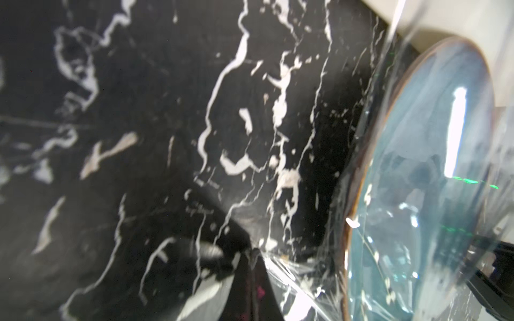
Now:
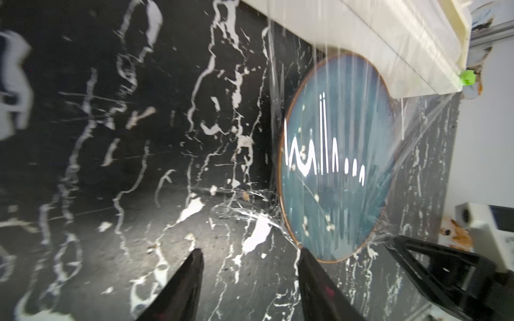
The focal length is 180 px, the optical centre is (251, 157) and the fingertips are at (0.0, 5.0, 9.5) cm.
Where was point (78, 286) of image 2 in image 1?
out of view
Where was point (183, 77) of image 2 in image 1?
[190, 74]
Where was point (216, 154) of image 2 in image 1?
[243, 204]
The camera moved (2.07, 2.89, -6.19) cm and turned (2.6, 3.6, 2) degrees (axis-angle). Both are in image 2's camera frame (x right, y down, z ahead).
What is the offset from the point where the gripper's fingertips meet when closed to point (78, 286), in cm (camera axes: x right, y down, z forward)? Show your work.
Match in image 1: out of view, so can't triangulate
Estimated depth ≈ 11.3 cm
Right of the camera ≈ -10.9 cm
Down from the camera ≈ 7.6 cm
From the fingertips = (right, down, depth) - fingertips = (-10.9, 7.6, 11.3) - (0.0, 5.0, 9.5) = (-10.9, 2.6, 1.8) cm
Between the fingers? no
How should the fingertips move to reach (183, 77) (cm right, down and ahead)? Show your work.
Match in image 1: (190, 74)
Lens distortion: small
Without the rotation = (190, 74) rotated by (-2.6, -3.6, -2) degrees = (176, 84)
Shift in x = 176 - 183 = -7 px, too small to triangulate
Estimated depth ≈ 13.3 cm
Right of the camera ≈ -5.0 cm
Down from the camera ≈ -5.5 cm
From the fingertips = (right, down, depth) - fingertips = (-5.0, -5.5, 13.3) - (0.0, 5.0, 9.5) = (-5.0, -10.5, 3.8) cm
Between the fingers? no
